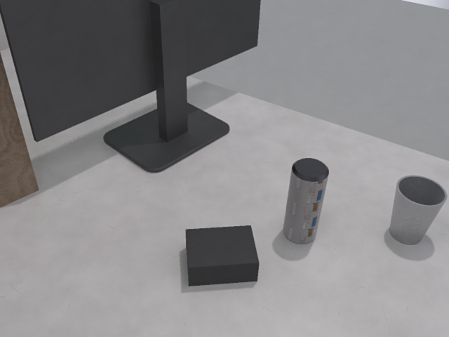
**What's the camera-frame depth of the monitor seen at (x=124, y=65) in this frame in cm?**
Relative to the camera, the monitor seen at (x=124, y=65) sits at a depth of 79.7 centimeters.

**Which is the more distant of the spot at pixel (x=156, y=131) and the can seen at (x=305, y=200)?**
Of the spot at pixel (x=156, y=131) and the can seen at (x=305, y=200), the more distant from the viewpoint is the spot at pixel (x=156, y=131).

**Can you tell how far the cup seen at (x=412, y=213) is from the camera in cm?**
The photo places the cup seen at (x=412, y=213) at a depth of 69.3 centimeters.

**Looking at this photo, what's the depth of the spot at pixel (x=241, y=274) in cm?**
The spot at pixel (x=241, y=274) lies at roughly 66.1 centimeters from the camera.

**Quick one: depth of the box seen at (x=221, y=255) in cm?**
The distance from the camera to the box seen at (x=221, y=255) is 65.8 centimeters.

